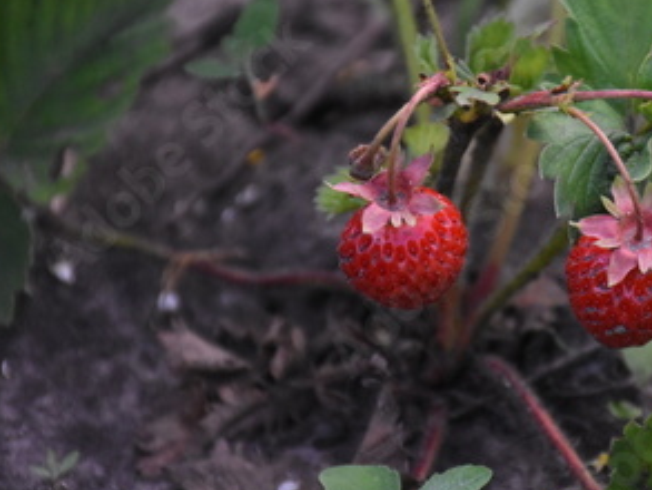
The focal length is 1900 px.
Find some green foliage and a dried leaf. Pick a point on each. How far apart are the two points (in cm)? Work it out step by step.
Green foliage: at (65, 50), depth ~ 36.5 cm
Dried leaf: at (199, 353), depth ~ 34.1 cm
Offset across the image ~ 6.4 cm
Depth offset = 36.5 - 34.1 = 2.4 cm
Total distance = sqrt(offset across the image**2 + depth offset**2) = sqrt(6.4**2 + 2.4**2) = 6.8 cm
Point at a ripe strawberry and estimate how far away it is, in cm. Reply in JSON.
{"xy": [630, 270], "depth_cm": 27.8}
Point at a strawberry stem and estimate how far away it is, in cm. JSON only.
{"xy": [597, 94], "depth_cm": 27.5}
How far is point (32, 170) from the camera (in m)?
0.35
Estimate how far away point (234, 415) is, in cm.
33.2
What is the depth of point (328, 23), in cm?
42.8
